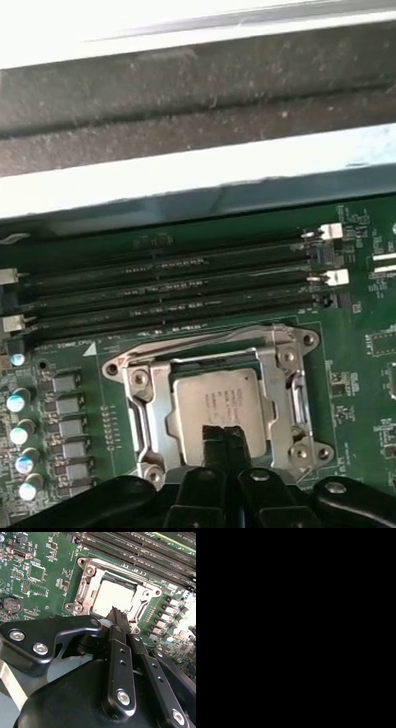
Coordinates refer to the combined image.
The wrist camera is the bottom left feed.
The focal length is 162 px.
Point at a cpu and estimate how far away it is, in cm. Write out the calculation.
Location: (111, 597)
Endpoints: (96, 594), (129, 607)
Span in the image = √((129 - 96)² + (607 - 594)²) = 35 px
True span ≈ 4.2 cm
Depth = focal length × true span / span in the image = 162 × 4.2 / 35 = 19.4 cm
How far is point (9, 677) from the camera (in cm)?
6.9
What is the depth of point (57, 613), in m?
0.208
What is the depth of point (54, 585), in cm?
19.1
